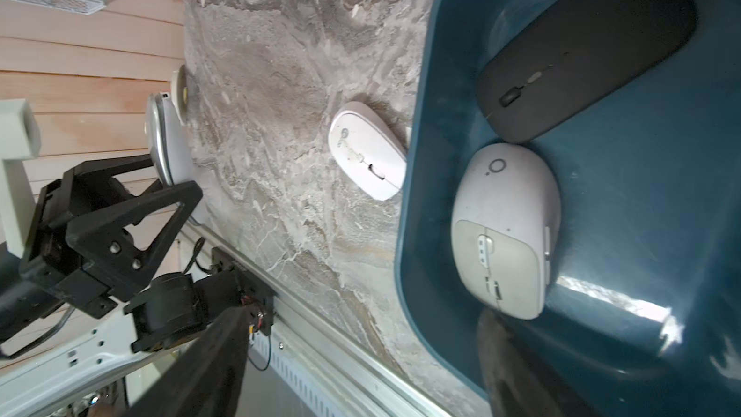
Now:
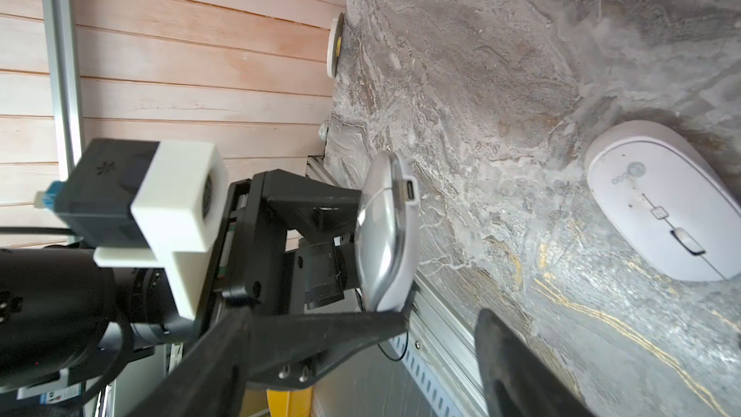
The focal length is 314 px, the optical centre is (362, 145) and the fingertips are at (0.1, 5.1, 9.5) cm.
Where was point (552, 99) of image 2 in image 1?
[316, 101]
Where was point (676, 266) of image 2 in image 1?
[379, 191]
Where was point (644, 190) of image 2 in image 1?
[351, 145]
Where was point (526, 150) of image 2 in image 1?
[311, 143]
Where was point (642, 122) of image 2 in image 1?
[351, 102]
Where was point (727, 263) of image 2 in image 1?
[396, 178]
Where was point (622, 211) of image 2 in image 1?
[347, 164]
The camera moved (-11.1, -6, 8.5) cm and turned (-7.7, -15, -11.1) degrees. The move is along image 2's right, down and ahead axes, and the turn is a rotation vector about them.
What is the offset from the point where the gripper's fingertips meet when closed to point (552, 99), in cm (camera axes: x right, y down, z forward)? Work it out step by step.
Same point in image 1: (316, 101)
Lens distortion: small
Corrected for the turn = (316, 101) rotated by (7.7, 15, 11.1) degrees = (412, 57)
Disparity in x = 412 - 552 = -140 px
Pixels from centre = 412 - 362 = 50 px
Depth = (focal length * move right - pixels from centre * move ahead) / disparity = (314 * (-11.1) - 50 * 8.5) / (-140) = (-3485.4 - 425) / (-140) = -3910.4 / (-140) = 27.9 cm
Right of the camera: about 16.9 cm
Down from the camera: about -3.9 cm
From the fingertips = (right, down, depth) - fingertips = (16.9, -3.9, 27.9) - (0.1, 5.1, 9.5) = (16.8, -9.0, 18.4) cm
Between the fingers? no
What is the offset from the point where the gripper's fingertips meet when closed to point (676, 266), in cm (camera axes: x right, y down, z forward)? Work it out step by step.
Same point in image 1: (379, 191)
Lens distortion: small
Corrected for the turn = (379, 191) rotated by (7.7, 15, 11.1) degrees = (458, 160)
Disparity in x = 458 - 676 = -218 px
Pixels from centre = 458 - 362 = 96 px
Depth = (focal length * move right - pixels from centre * move ahead) / disparity = (314 * (-11.1) - 96 * 8.5) / (-218) = (-3485.4 - 816) / (-218) = -4301.4 / (-218) = 19.7 cm
Right of the camera: about 19.8 cm
Down from the camera: about 7.1 cm
From the fingertips = (right, down, depth) - fingertips = (19.8, 7.1, 19.7) - (0.1, 5.1, 9.5) = (19.7, 2.0, 10.2) cm
Between the fingers? no
